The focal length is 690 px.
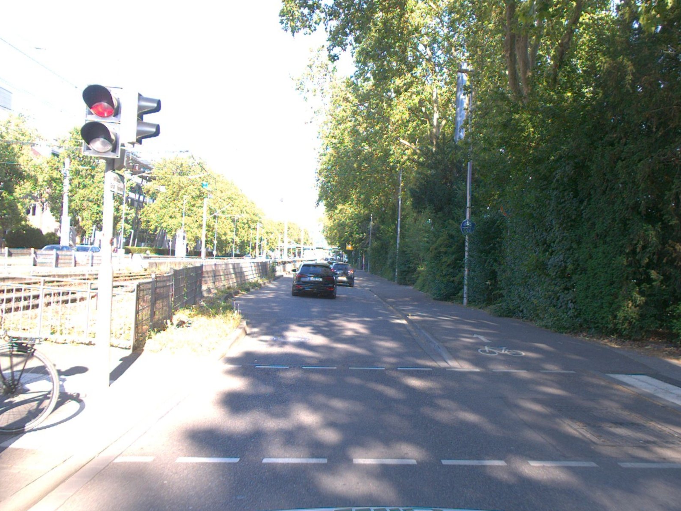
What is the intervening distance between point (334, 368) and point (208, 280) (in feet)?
46.1

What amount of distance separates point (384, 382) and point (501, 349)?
346cm

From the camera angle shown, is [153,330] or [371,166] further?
[371,166]

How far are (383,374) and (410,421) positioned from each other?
2686 mm

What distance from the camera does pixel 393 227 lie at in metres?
58.0

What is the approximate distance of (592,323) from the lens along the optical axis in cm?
1414

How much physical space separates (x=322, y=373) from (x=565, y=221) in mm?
8382

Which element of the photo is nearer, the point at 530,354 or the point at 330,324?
the point at 530,354

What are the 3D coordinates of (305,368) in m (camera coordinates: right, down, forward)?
(-0.50, 1.55, 9.97)

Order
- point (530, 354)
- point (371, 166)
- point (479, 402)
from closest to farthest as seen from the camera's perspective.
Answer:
point (479, 402) → point (530, 354) → point (371, 166)

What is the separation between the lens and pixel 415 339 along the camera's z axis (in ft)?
47.1

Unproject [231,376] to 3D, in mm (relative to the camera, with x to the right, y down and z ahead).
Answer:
(-1448, 1521, 9160)

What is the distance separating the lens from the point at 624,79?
11.3 metres

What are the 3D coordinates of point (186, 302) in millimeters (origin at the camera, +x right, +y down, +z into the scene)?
(-3844, 1108, 17270)

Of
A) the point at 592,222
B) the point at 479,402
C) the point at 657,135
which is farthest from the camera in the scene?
the point at 592,222

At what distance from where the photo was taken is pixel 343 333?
48.8 ft

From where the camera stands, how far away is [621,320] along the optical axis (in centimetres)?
1277

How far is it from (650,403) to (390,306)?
61.7 ft

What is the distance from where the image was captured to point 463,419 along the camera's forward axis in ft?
22.1

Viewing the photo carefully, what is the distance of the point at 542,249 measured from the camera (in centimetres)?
1686

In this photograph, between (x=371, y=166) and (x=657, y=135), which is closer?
(x=657, y=135)

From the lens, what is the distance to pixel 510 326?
16.2 m

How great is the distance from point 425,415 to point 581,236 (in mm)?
9545
